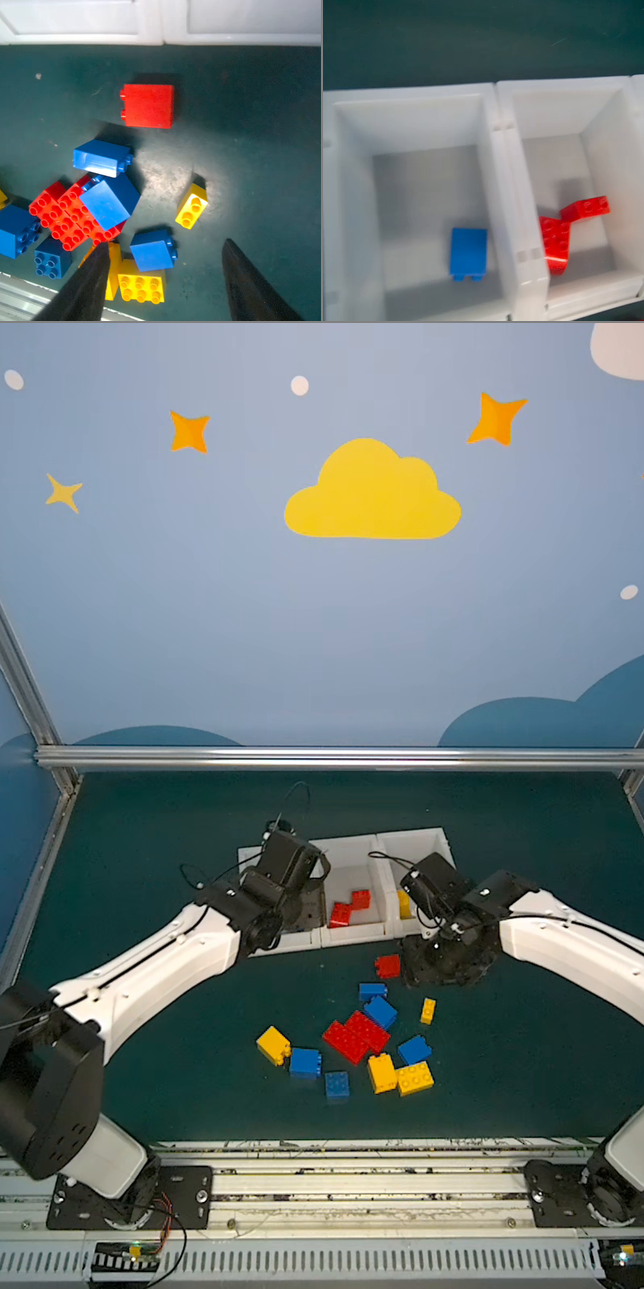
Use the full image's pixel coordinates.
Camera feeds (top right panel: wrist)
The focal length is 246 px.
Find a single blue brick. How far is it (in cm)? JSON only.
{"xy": [469, 252], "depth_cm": 21.3}
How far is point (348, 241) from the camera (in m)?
0.15
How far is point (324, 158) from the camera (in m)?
0.15
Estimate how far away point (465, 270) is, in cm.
20.9
